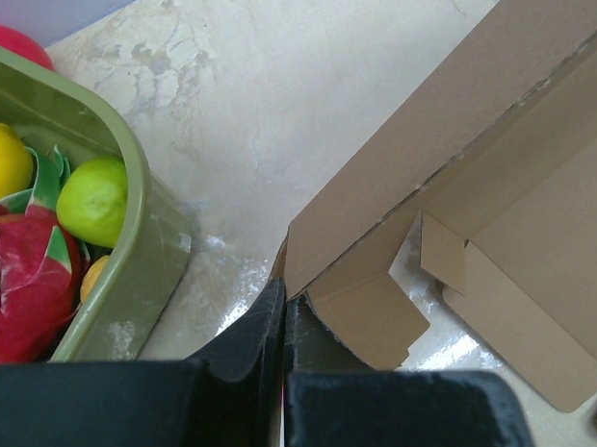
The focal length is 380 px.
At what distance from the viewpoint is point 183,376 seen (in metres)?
0.034

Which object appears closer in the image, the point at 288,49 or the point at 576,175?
the point at 576,175

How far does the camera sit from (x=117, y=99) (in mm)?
396

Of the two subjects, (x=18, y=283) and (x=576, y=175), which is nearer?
(x=18, y=283)

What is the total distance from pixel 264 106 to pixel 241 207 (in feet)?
0.360

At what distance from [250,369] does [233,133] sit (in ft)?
1.131

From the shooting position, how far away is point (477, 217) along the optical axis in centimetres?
32.9

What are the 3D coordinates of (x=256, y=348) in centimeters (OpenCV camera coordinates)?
(-0.9, 2.7, 8.1)

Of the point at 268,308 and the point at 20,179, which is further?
the point at 20,179

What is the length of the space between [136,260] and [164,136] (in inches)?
8.14

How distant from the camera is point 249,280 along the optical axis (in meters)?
0.355

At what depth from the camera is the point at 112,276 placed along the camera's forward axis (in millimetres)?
190

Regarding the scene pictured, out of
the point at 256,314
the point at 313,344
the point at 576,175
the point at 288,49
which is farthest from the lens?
the point at 288,49

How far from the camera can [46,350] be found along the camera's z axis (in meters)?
0.287

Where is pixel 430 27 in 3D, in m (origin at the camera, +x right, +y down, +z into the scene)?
(0.145, -0.214, 0.404)

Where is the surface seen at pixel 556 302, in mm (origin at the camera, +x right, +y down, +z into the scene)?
(234, 72, 331)

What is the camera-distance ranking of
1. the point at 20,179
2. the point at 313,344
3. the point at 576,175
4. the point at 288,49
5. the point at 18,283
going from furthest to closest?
the point at 288,49 → the point at 20,179 → the point at 576,175 → the point at 18,283 → the point at 313,344

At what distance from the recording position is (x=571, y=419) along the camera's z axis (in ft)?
1.056

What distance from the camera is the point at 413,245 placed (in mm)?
358

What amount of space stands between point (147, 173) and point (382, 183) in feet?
0.470

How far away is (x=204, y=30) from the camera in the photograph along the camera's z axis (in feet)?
1.347

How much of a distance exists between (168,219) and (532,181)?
291mm

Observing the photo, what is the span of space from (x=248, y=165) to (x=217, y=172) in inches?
1.27
